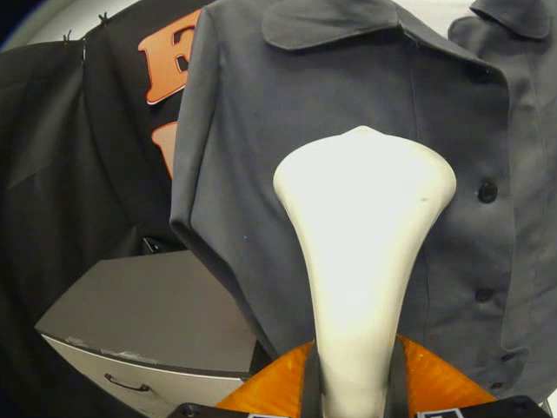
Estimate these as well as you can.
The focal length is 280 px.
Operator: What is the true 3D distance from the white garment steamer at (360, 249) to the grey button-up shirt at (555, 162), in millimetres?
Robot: 177
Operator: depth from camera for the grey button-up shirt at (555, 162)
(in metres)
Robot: 0.132
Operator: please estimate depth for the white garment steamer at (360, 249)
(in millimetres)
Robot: 116
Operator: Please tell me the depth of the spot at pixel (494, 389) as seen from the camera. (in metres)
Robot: 0.194
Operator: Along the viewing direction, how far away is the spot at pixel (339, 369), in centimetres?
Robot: 10.3
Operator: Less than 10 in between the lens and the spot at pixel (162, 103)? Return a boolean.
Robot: false
